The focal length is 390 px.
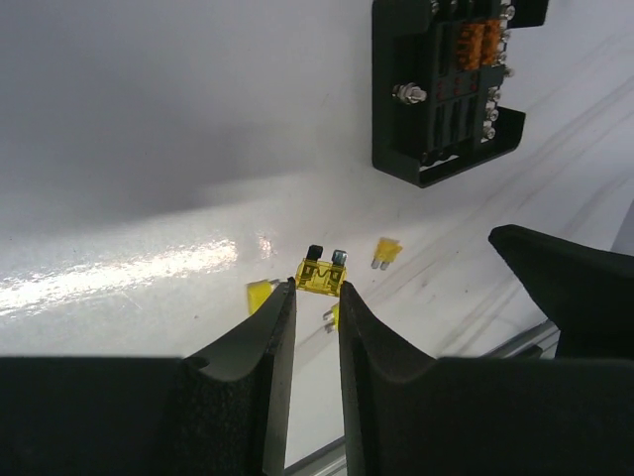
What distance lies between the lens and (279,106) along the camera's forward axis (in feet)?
0.547

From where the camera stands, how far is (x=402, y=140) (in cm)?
19.5

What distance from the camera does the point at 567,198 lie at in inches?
15.08

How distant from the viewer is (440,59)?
0.177 m

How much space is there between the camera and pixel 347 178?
0.675ft

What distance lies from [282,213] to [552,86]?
0.236 meters

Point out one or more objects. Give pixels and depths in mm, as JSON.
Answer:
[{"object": "yellow fuse", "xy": [321, 275], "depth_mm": 143}]

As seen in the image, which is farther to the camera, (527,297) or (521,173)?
(527,297)

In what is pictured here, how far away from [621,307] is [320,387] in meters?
0.181

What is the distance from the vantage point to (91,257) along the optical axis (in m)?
0.147

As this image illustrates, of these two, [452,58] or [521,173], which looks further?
[521,173]

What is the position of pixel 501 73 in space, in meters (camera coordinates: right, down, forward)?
(0.097, -0.087, 0.202)

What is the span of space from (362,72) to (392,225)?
0.314ft

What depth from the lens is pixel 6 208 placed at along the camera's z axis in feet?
0.413

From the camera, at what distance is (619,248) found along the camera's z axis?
54.7cm

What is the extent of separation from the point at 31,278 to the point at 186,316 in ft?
0.213

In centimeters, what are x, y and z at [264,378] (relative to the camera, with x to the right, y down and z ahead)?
(-1.1, 3.0, 8.5)

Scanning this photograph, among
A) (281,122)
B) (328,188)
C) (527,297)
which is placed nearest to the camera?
(281,122)
